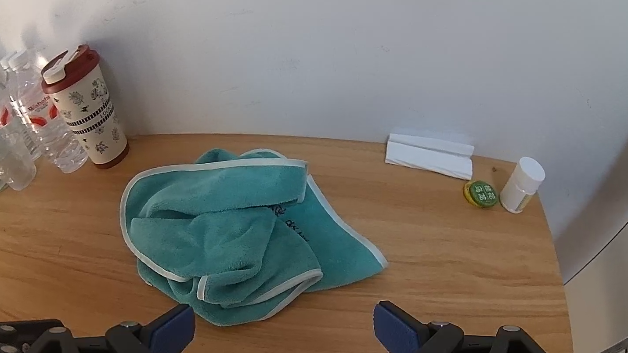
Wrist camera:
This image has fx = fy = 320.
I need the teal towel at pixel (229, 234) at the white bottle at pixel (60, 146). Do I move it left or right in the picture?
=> left
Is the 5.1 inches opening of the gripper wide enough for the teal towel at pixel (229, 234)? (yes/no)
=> no
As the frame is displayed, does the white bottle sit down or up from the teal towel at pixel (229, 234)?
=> up
